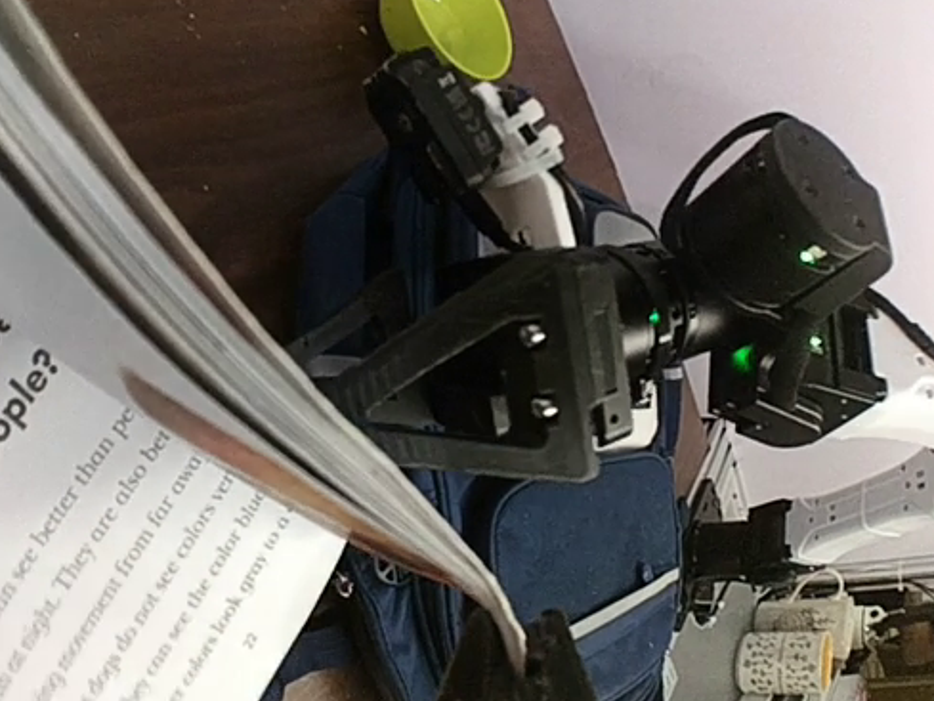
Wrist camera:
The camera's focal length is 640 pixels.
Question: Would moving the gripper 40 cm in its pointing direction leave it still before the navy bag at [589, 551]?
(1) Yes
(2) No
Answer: 2

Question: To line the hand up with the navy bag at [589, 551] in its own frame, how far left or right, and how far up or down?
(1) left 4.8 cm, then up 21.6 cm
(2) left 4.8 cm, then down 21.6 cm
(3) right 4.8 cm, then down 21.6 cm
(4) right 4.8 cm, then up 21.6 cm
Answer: 3

